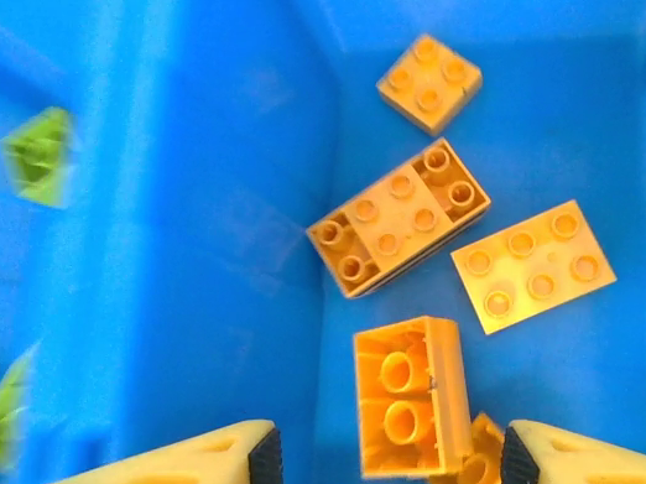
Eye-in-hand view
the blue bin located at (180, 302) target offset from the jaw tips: left by 48 millimeters, up by 16 millimeters and forward by 26 millimeters
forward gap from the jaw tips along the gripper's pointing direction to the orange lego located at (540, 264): 82 millimeters
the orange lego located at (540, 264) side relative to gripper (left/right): right
